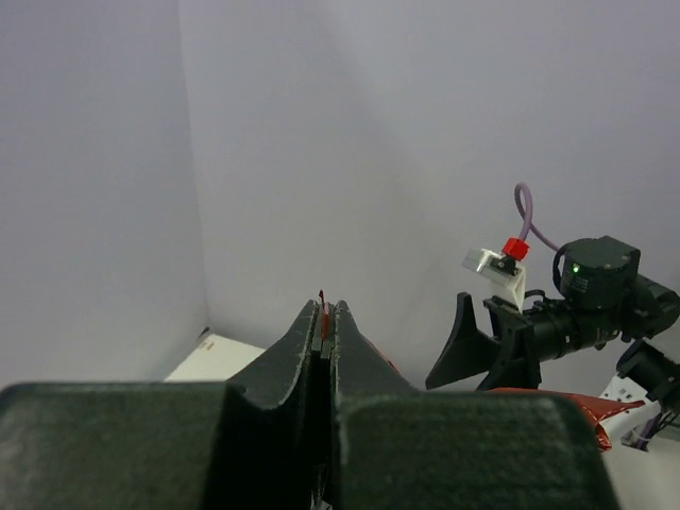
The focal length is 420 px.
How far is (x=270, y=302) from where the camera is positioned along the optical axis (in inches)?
41.37

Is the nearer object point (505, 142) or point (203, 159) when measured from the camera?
point (505, 142)

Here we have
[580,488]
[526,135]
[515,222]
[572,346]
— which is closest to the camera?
[580,488]

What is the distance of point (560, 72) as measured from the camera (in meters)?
0.665

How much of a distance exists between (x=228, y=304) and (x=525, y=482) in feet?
3.665

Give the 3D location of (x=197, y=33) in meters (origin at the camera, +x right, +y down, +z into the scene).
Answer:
(-0.299, -0.449, 0.818)

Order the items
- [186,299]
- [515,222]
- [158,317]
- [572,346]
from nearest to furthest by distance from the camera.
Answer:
[572,346] → [515,222] → [158,317] → [186,299]

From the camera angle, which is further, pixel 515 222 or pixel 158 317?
pixel 158 317

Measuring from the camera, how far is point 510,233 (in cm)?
79.8

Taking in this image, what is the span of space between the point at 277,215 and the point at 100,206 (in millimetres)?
355

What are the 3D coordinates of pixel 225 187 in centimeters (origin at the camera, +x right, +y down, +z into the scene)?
(-27.8, -16.3, 95.1)

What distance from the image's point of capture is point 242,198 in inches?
37.38

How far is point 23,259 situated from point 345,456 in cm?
72.9

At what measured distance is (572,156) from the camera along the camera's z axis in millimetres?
713

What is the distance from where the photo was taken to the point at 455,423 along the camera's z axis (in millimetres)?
36

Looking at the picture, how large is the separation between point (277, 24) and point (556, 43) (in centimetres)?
48.4

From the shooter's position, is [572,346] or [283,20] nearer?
[572,346]

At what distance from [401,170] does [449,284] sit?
0.863 feet

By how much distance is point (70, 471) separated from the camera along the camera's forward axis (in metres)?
0.034

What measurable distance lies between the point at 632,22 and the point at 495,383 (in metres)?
0.591

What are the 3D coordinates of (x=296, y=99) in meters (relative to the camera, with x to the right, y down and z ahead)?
(-0.098, -0.313, 0.814)

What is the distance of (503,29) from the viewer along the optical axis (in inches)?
26.08

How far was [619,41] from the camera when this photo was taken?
62.7 centimetres
